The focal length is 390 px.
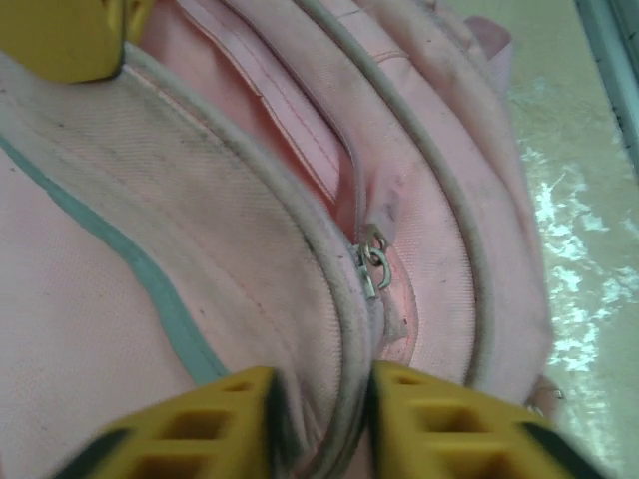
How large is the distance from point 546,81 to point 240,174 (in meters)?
0.223

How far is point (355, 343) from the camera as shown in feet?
0.266

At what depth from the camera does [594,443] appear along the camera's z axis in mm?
173

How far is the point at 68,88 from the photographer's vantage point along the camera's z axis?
3.47 inches

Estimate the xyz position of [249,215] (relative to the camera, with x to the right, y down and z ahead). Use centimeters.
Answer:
(-1.5, -0.5, 8.7)

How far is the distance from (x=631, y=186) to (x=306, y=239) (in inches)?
8.16

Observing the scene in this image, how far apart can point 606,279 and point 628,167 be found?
0.064 meters

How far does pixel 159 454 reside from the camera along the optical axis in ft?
0.191

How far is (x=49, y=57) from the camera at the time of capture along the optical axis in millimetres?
74

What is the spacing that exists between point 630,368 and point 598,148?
11.4cm

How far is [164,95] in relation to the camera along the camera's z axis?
0.081 meters

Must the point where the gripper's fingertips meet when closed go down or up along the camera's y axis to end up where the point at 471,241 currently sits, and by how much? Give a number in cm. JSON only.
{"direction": "up", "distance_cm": 3.3}

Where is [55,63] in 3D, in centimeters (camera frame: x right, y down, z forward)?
(-5.1, -3.4, 7.5)

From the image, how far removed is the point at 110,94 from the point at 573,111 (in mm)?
237

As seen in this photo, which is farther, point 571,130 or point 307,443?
point 571,130

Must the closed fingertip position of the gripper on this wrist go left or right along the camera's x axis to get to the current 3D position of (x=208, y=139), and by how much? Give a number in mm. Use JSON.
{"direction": "left", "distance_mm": 24}

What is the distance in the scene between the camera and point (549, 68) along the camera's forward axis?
9.00 inches

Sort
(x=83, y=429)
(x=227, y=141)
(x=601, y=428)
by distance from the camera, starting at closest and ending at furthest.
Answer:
(x=227, y=141), (x=83, y=429), (x=601, y=428)

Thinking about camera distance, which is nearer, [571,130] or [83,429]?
[83,429]

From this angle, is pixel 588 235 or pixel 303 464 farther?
pixel 588 235

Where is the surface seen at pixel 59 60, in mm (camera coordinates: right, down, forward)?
(-50, -34, 75)

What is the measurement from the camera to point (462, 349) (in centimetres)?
10.7

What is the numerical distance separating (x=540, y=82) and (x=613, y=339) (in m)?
0.147

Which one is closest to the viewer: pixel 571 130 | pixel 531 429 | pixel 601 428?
pixel 531 429

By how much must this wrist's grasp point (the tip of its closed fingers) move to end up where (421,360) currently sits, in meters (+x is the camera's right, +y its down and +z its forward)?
(0.028, -0.001, 0.012)

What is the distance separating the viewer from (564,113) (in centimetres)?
21.9

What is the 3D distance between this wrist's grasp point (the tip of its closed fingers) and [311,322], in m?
0.018
